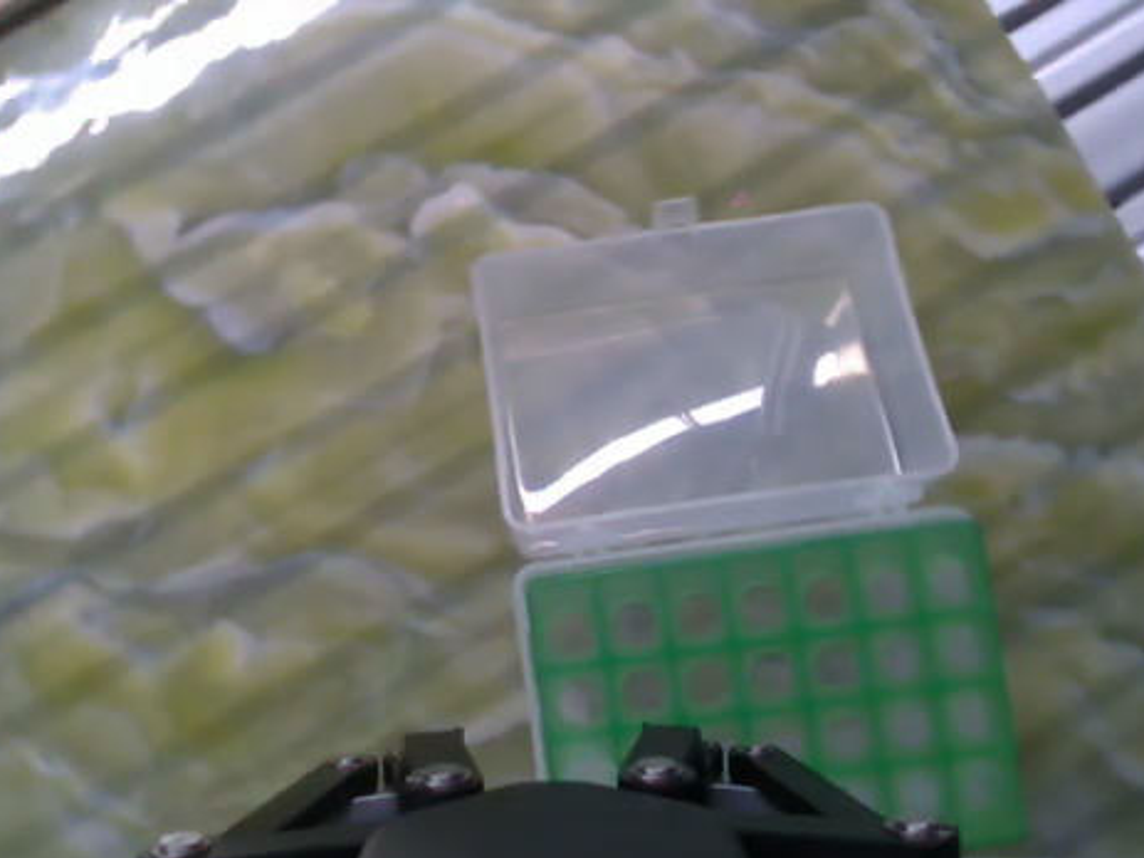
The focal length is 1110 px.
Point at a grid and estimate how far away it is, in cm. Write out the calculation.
Pixel: (814, 646)
Edge pixels: (543, 736), (1003, 677)
Size in pixels = √((1003 − 543)² + (736 − 677)²) = 464 px
Real size ≈ 12.0 cm
Distance = focal length × real size ÷ size in pixels = 1110 × 12.0 ÷ 464 = 28.7 cm
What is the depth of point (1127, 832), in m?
0.426
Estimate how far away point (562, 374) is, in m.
0.423
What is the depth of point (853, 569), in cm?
29.4
